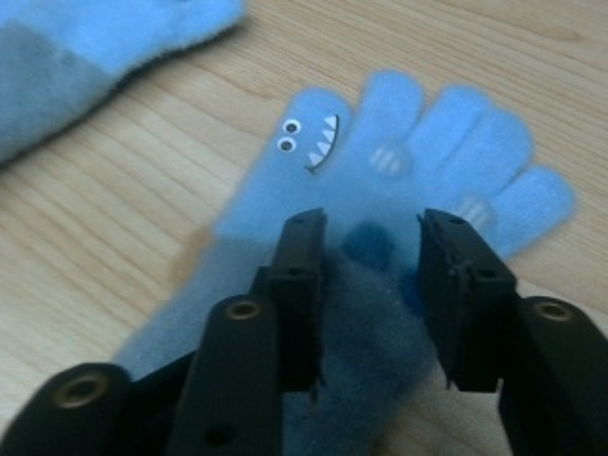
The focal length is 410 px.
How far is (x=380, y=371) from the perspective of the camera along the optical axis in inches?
3.48

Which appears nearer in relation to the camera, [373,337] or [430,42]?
[373,337]

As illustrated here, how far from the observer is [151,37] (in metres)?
0.14

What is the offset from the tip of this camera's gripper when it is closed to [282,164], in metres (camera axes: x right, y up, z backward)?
(-0.022, 0.024, -0.006)

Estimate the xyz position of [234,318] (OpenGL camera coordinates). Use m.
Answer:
(-0.011, -0.015, -0.068)

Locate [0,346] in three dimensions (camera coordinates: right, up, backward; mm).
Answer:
(-76, -30, -108)

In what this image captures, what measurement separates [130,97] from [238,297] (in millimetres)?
101

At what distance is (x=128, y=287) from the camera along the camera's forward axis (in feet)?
0.38

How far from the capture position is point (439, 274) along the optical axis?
3.16 inches

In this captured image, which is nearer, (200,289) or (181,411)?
(181,411)

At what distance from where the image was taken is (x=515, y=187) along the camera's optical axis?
11.3cm

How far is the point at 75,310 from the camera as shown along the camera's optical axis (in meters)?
0.11

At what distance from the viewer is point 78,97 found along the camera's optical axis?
130 mm

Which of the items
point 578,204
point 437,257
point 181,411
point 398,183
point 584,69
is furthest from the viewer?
point 584,69

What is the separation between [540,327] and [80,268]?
11.2 centimetres

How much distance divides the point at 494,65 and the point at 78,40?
0.14 metres

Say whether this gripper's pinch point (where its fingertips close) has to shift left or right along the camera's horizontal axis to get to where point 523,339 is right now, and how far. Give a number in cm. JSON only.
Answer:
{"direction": "right", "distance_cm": 1.8}

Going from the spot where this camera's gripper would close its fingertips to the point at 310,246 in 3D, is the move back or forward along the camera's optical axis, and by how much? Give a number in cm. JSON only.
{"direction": "back", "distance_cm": 2.9}

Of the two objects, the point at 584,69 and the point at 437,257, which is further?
the point at 584,69

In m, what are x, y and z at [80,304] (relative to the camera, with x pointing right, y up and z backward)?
(-0.059, -0.020, -0.113)

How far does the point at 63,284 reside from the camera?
11.5 centimetres

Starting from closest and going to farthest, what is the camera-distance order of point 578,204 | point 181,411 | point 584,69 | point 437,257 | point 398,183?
point 181,411 → point 437,257 → point 398,183 → point 578,204 → point 584,69

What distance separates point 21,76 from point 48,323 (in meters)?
0.07

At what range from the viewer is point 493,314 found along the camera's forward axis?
0.07m

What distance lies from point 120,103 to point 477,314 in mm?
129

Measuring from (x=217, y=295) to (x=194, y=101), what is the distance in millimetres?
75

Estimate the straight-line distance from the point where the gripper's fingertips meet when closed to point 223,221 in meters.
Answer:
0.04
